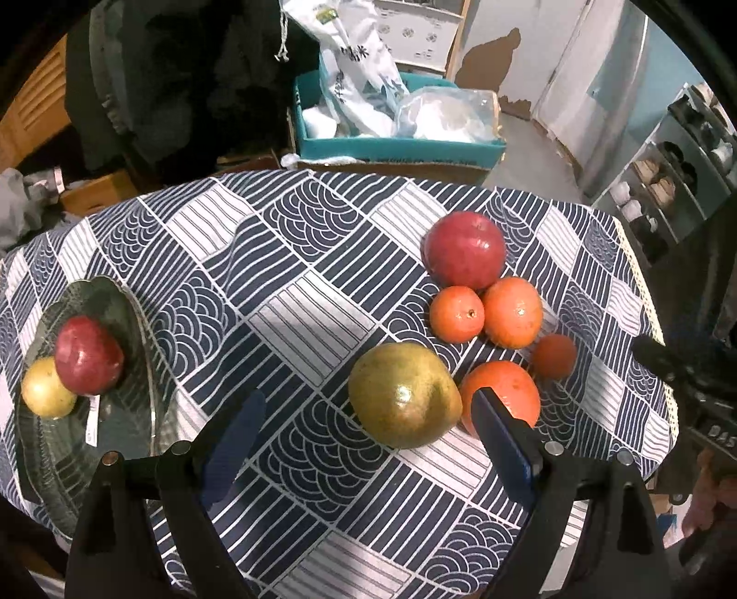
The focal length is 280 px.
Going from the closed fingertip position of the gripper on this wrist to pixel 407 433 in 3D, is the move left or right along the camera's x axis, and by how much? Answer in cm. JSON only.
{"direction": "right", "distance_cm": 2.4}

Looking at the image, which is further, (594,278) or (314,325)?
(594,278)

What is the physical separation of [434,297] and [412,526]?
19.2cm

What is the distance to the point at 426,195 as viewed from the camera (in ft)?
0.883

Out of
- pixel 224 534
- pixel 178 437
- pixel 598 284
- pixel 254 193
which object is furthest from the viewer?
pixel 598 284

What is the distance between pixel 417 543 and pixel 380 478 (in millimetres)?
61

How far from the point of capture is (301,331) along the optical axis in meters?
0.208

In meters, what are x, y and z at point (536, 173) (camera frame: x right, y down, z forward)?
(0.779, -0.628, 1.009)

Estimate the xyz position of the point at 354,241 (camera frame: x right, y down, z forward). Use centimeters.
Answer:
(-1.0, -6.2, 24.8)

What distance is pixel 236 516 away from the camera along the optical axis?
0.136 meters

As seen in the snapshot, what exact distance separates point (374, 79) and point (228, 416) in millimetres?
466

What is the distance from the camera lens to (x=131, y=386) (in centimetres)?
17.6

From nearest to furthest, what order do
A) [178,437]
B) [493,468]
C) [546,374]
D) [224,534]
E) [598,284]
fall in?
[224,534] → [178,437] → [493,468] → [546,374] → [598,284]

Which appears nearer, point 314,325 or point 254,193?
point 314,325

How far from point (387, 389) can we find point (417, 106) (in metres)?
0.445

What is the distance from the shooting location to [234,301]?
201 millimetres

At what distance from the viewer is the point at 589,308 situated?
0.903 ft

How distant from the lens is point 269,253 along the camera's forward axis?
22.4 centimetres

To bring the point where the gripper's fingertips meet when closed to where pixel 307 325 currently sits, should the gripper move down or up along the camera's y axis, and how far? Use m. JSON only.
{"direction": "up", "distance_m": 0.024}

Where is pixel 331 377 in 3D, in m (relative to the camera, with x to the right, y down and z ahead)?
(-0.026, 0.049, 0.203)

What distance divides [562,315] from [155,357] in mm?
402

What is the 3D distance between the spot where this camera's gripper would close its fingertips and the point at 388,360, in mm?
31

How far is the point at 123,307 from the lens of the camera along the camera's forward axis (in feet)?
0.563

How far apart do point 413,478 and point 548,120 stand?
6.307 feet

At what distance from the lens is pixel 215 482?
63mm

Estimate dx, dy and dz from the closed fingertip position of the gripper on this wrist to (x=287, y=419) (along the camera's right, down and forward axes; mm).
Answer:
(-55, 40, 50)

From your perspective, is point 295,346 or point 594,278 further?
point 594,278
